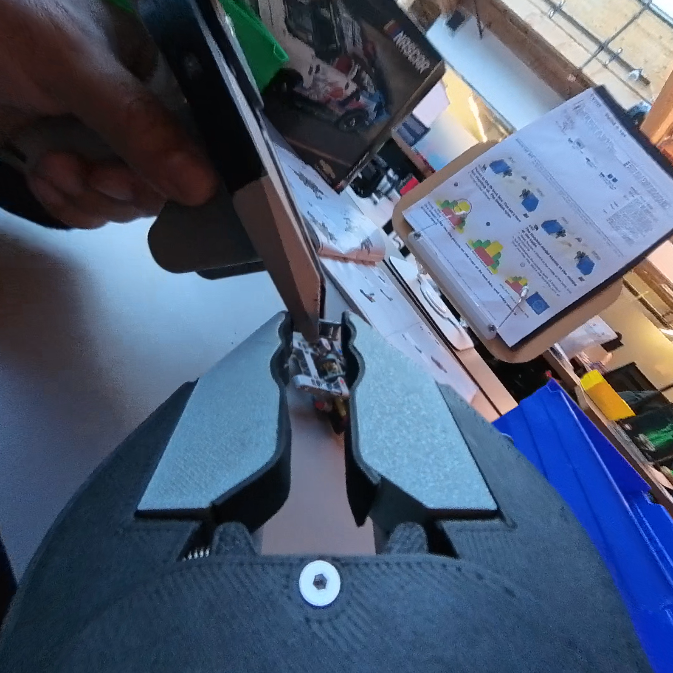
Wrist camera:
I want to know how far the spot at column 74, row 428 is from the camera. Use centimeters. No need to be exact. Around 13 centimeters.
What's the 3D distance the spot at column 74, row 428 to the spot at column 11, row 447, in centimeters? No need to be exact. Approximately 2 centimeters.
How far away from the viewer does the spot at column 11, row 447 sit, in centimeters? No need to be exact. I'd estimate 11 centimeters.
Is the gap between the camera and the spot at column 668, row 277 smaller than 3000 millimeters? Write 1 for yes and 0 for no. 0
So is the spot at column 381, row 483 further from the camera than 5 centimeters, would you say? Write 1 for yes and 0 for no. 1
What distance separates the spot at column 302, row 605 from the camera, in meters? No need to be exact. Depth: 0.05 meters.
